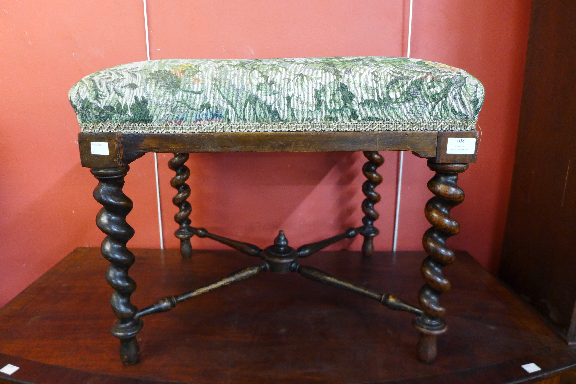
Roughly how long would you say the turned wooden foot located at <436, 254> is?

Somewhere around 29.5cm.

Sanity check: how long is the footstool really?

About 54.7cm.

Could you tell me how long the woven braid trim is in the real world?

I'd say 54.2cm.

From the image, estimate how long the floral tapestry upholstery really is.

It comes to about 56.1cm.

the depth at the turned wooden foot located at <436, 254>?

Approximately 64.0cm.

